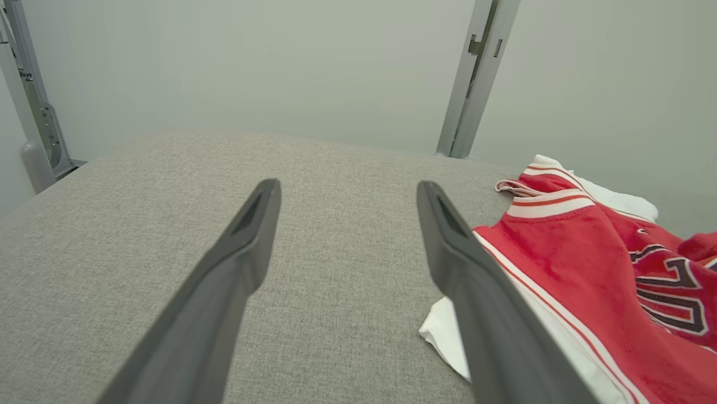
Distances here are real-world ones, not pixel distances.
the spot at pixel (357, 322) / the spot at pixel (565, 110) distance	71.2 centimeters
depth order the spot at pixel (327, 90) vs the spot at pixel (12, 281) - farther	the spot at pixel (327, 90)
the spot at pixel (356, 43) depth	66.3 centimeters
the spot at pixel (565, 110) distance from viewpoint	72.6 centimeters
viewer distance to the spot at pixel (180, 3)	62.6 centimeters
